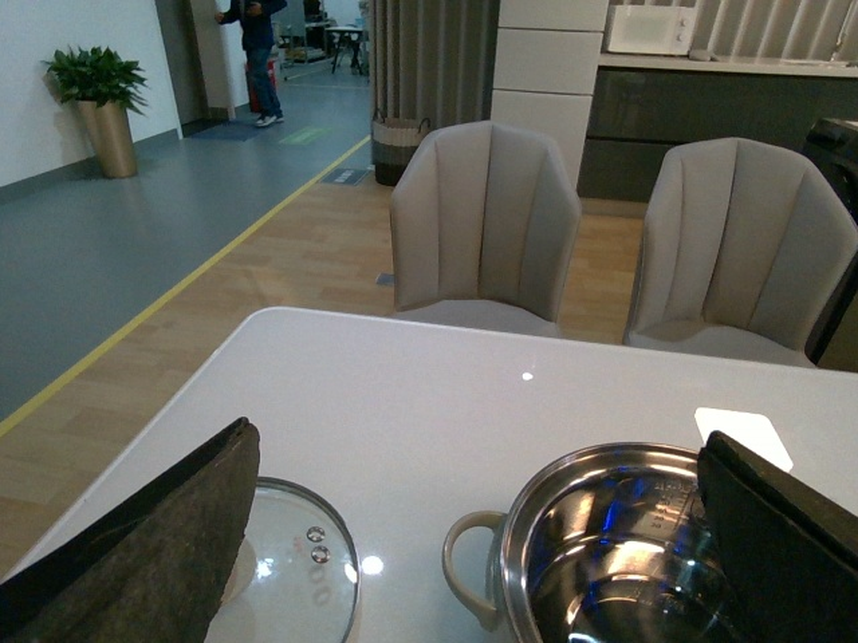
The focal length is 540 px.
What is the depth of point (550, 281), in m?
1.395
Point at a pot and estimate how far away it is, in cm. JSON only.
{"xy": [603, 555], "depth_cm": 41.2}
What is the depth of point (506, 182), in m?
1.380
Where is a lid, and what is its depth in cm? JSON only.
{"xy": [299, 596], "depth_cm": 44.3}
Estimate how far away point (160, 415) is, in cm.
65.1
